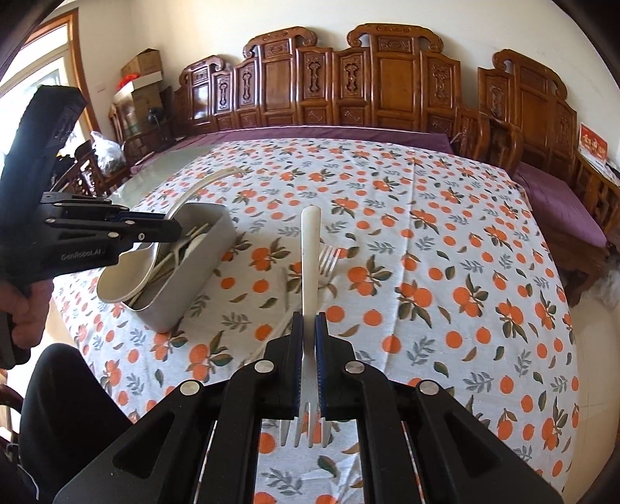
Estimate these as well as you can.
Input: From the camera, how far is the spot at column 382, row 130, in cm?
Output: It's 104.6 centimetres away.
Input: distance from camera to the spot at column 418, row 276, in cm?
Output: 28.0 centimetres, roughly.
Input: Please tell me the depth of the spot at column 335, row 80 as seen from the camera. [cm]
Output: 104.6 centimetres or so.
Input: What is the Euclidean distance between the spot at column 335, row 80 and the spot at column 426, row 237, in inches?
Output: They're about 47.8 inches apart.
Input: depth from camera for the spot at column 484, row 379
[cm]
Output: The depth is 17.5 centimetres.
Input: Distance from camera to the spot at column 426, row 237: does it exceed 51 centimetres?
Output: no
